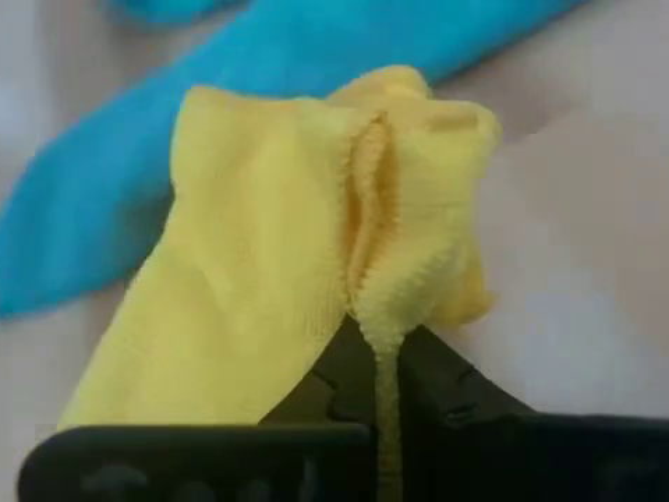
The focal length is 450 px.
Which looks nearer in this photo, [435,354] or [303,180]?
[435,354]

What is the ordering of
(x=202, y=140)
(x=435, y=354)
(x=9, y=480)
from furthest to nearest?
(x=9, y=480), (x=202, y=140), (x=435, y=354)

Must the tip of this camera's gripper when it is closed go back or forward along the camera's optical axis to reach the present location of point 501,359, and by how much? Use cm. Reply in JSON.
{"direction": "forward", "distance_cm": 2.7}

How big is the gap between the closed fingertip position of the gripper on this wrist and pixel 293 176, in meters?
0.045

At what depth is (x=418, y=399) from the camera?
68 millimetres

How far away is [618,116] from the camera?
155 mm

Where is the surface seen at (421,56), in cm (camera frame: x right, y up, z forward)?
(3.3, 7.4, 17.2)

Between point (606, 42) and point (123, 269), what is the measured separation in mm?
205

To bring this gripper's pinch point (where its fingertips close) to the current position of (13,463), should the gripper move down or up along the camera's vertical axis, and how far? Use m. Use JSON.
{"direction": "down", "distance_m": 0.061}

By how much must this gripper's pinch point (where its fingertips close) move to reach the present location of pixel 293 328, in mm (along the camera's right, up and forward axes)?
(-19, 0, 1)

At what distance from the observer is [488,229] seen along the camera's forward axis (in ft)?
0.501

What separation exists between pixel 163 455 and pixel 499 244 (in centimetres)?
13.4

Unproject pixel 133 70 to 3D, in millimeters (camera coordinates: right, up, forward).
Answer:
(-107, 96, 237)

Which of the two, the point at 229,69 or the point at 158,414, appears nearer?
the point at 158,414

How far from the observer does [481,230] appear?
6.02 inches

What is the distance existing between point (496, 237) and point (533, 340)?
35 millimetres

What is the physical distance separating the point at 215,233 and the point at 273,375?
0.146 feet

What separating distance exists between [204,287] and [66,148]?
0.096 meters

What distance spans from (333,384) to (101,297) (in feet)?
0.495

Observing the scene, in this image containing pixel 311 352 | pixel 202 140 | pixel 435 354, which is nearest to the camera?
pixel 435 354

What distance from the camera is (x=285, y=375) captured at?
0.109 metres

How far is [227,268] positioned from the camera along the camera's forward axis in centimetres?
12.5

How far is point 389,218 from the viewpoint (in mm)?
97

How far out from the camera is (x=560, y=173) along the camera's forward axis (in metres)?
0.153

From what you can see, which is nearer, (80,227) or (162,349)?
(162,349)

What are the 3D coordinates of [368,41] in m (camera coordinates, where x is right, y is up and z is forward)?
(0.013, 0.080, 0.173)

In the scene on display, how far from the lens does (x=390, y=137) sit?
97 mm
